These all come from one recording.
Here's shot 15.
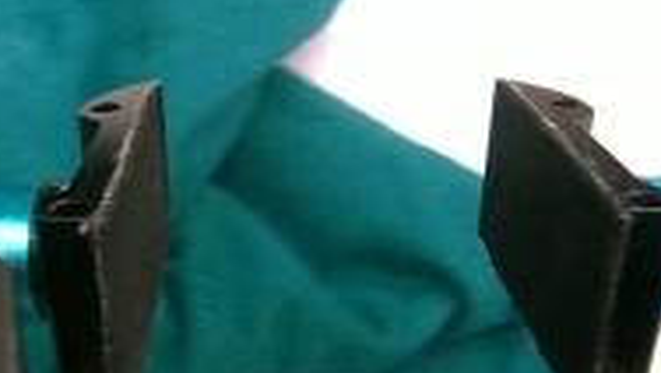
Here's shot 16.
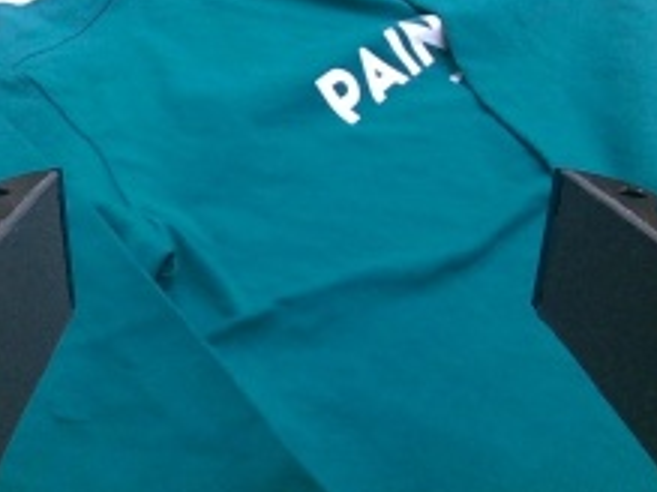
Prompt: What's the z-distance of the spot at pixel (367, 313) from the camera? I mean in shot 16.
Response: 21 cm

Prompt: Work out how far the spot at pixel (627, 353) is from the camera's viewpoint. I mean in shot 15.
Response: 9 cm

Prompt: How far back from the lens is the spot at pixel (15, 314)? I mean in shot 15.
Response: 6 cm

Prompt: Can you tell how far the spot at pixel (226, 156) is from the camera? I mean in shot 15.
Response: 18 cm

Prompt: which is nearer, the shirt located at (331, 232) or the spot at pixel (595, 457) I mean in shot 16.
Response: the spot at pixel (595, 457)

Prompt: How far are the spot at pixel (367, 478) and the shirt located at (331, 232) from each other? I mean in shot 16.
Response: 8 cm

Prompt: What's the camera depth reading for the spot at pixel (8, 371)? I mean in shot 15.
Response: 6 cm

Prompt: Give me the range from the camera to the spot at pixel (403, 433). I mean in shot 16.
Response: 18 cm

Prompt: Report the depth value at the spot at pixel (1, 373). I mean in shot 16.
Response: 8 cm

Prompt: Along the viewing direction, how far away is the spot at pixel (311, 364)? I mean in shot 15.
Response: 14 cm

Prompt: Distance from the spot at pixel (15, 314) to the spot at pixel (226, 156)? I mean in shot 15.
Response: 11 cm

